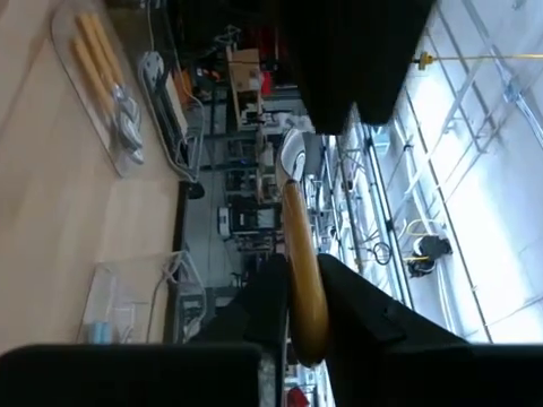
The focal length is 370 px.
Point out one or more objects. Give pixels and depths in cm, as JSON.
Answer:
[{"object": "orange handle", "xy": [303, 296], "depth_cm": 8.8}]

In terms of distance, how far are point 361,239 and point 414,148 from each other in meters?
1.339

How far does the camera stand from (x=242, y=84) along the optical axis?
126.75 inches

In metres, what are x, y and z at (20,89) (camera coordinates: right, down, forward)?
(-0.217, -0.098, 0.309)

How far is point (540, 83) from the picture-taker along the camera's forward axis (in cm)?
287.7

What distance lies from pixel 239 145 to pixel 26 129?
3.989m

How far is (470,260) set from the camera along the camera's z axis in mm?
3681

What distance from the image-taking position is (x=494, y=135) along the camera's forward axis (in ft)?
11.035

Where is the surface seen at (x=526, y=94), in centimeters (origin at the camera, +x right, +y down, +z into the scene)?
(209.5, -89.7, 299.9)

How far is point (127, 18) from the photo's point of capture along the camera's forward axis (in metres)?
0.547

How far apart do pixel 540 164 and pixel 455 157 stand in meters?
0.956

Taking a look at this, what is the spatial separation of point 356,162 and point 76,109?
5.081 m

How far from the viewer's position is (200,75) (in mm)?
3096

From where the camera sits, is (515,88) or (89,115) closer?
(89,115)

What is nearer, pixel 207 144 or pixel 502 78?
pixel 502 78

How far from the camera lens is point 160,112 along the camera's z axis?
666 millimetres

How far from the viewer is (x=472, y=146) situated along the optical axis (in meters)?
3.589

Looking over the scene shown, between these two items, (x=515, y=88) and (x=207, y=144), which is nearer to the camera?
(x=515, y=88)
